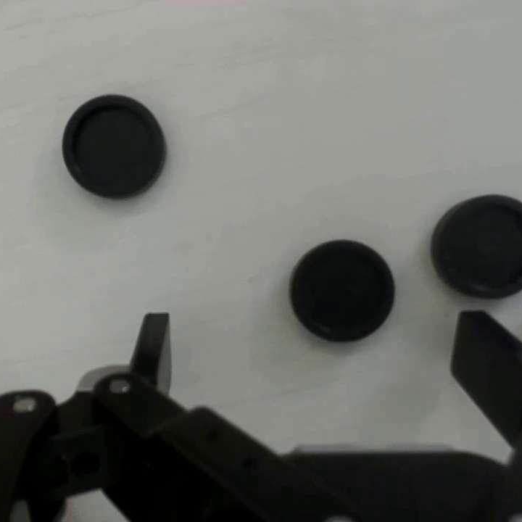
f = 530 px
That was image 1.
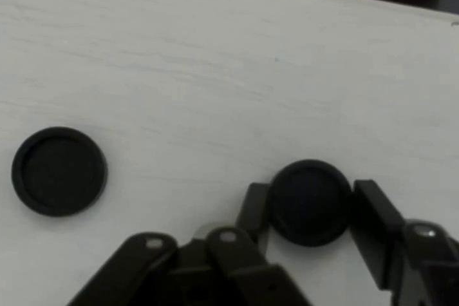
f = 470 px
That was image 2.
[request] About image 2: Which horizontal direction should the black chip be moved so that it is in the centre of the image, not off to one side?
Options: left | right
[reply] right
